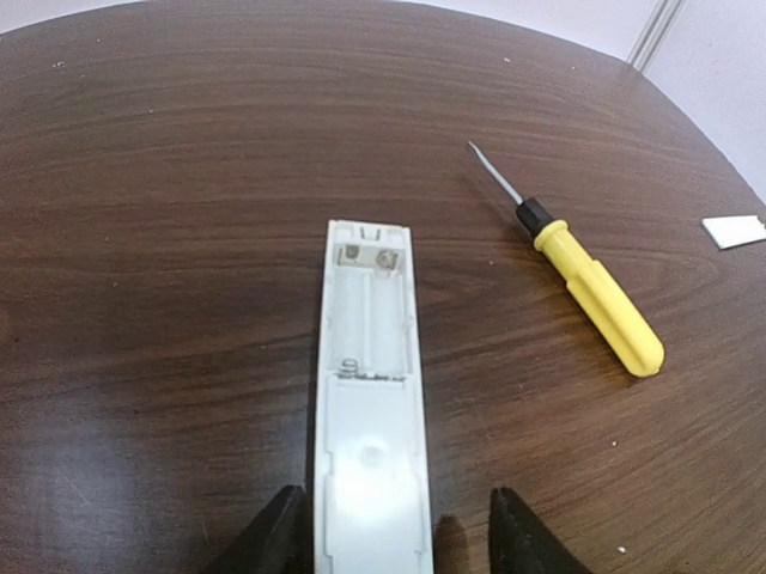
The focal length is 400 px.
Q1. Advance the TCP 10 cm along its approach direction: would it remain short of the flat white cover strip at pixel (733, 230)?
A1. yep

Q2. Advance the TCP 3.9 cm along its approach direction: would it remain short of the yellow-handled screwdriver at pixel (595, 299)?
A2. yep

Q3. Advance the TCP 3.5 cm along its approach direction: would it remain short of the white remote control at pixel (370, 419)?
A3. nope

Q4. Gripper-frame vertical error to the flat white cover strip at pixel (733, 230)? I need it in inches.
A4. up 1.3 in

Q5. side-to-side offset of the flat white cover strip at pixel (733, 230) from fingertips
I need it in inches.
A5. right 11.6 in

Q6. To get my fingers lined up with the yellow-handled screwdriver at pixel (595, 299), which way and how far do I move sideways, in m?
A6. right 0.086 m

